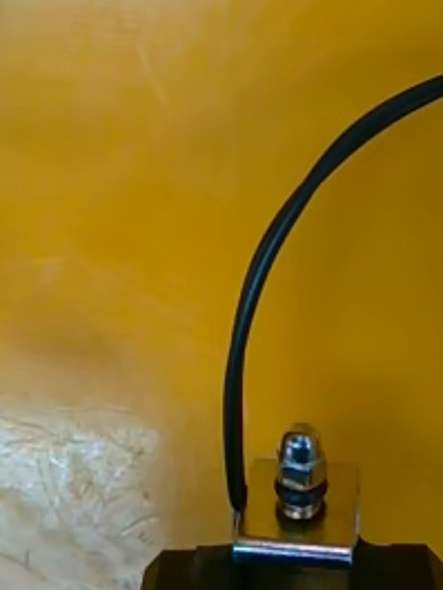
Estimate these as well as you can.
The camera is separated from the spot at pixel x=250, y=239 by 12 centimetres.
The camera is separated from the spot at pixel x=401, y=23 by 10 centimetres.
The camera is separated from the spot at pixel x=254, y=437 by 13 centimetres.
